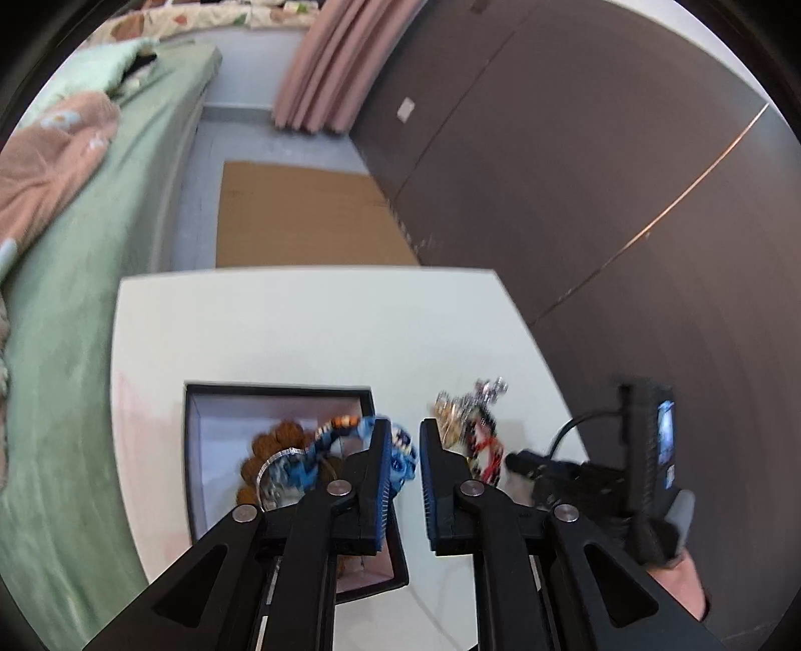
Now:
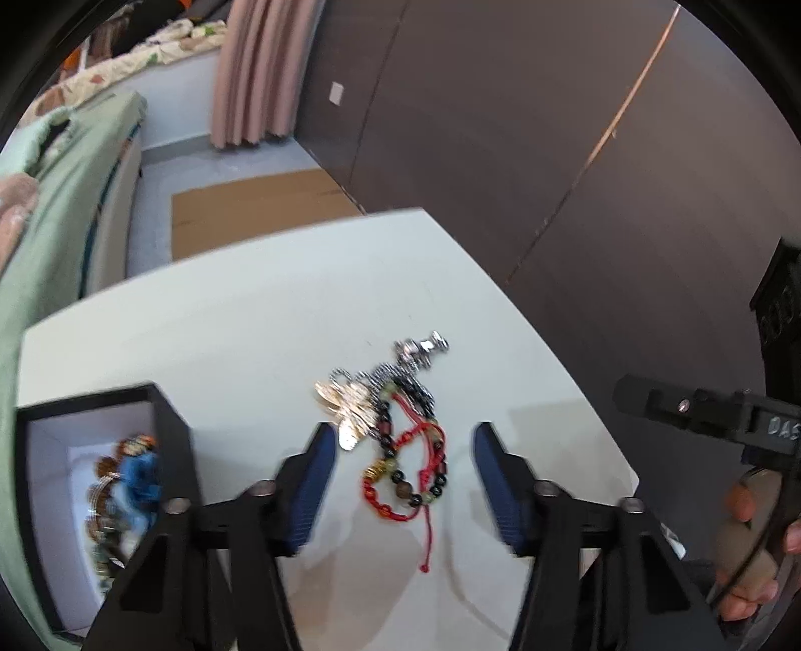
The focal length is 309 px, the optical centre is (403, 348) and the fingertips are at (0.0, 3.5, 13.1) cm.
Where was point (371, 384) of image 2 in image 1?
[463, 408]
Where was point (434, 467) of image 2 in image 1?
[493, 469]
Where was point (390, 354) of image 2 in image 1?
[472, 388]
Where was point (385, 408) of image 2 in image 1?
[472, 425]
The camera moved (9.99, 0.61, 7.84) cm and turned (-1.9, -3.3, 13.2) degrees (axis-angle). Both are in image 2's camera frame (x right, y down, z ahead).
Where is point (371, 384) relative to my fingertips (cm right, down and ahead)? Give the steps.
In image 1: (463, 408)
Lens distortion: small
Corrected for the turn = (463, 408) rotated by (1.9, 3.3, -13.2) degrees = (492, 381)
Disparity in x = 492 - 371 = 121 px
Pixels from centre = 492 - 403 = 89 px
Depth = (focal length * move right - pixels from centre * move ahead) / disparity = (309 * 9.99 - 89 * 7.84) / 121 = (3086.91 - 697.76) / 121 = 2389.15 / 121 = 19.7 cm
Right of the camera = (x - centre x) * depth / focal length = (371 - 403) * 19.7 / 309 = -2.0 cm
Down from the camera = (y - centre y) * depth / focal length = (384 - 348) * 19.7 / 309 = 2.3 cm
From the fingertips = (right, down, depth) - fingertips = (-2.0, 2.3, 19.7) - (0.0, 3.5, 13.1) = (-2.0, -1.2, 6.6) cm
Between the fingers? no
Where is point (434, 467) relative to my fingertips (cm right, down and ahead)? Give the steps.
In image 1: (493, 469)
Lens distortion: too large to triangulate
Estimated depth ~ 17.4 cm
Right of the camera ~ 1.9 cm
Down from the camera ~ 7.1 cm
From the fingertips = (right, down, depth) - fingertips = (1.9, 7.1, 17.4) - (0.0, 3.5, 13.1) = (1.9, 3.6, 4.3) cm
Between the fingers? no
